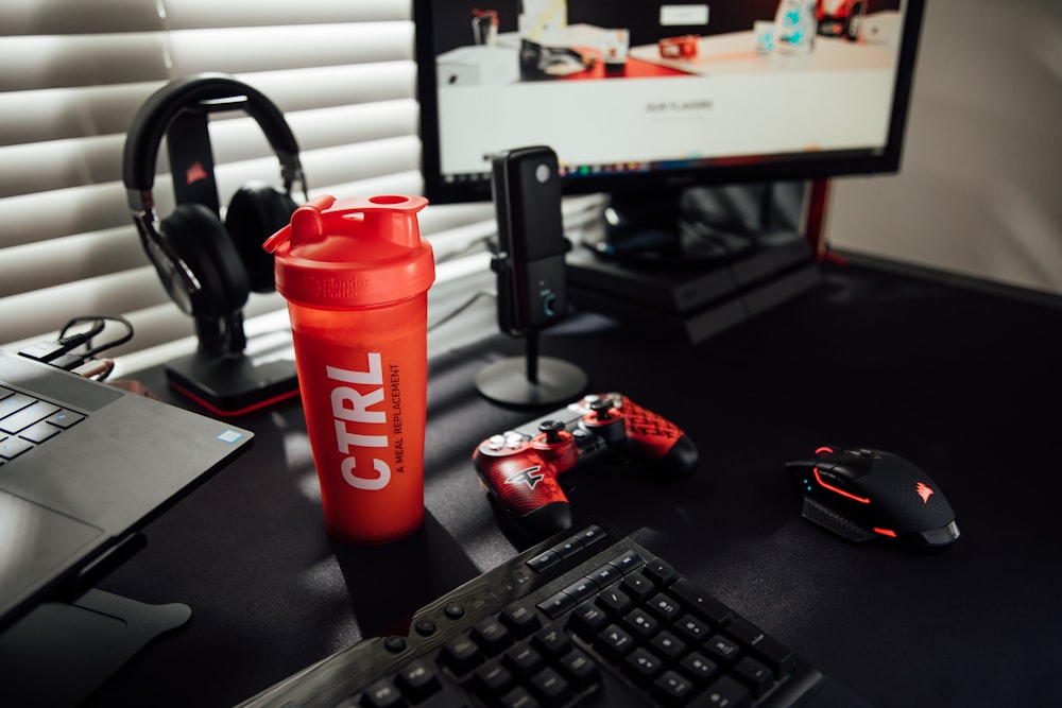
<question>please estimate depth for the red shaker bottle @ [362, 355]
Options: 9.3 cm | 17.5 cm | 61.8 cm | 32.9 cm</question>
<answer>61.8 cm</answer>
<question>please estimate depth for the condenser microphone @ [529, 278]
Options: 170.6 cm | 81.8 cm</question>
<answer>81.8 cm</answer>
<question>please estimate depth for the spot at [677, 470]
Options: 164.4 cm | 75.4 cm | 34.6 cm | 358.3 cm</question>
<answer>75.4 cm</answer>
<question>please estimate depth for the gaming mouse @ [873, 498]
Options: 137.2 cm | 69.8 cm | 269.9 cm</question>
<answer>69.8 cm</answer>
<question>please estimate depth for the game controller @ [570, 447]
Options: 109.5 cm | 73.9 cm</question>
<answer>73.9 cm</answer>
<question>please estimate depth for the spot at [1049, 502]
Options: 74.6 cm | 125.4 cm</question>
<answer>74.6 cm</answer>
